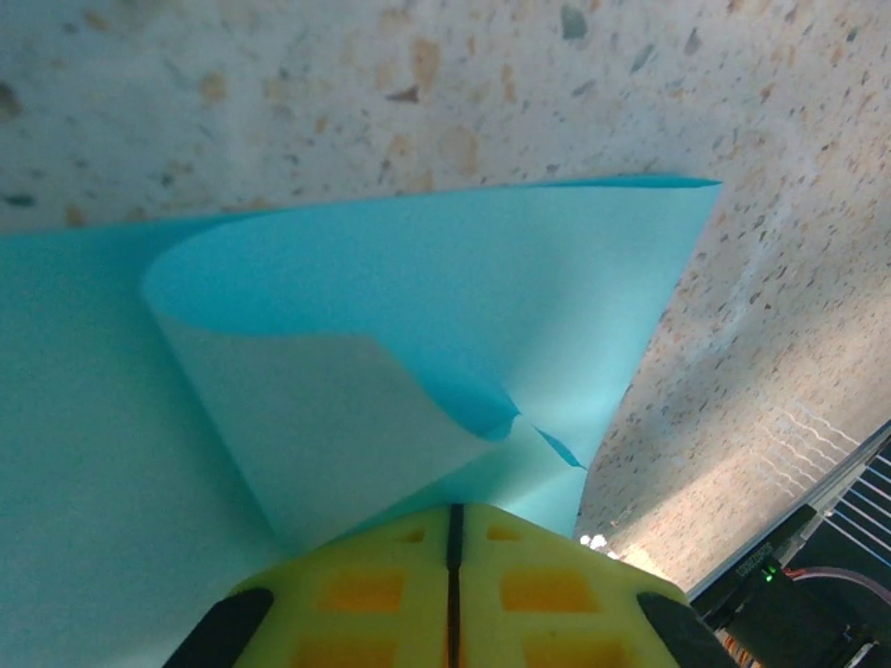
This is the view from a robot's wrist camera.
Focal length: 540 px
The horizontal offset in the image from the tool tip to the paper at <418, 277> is 4 millimeters to the left.
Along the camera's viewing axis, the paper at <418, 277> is 59 millimeters out.
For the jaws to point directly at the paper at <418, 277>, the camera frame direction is up.
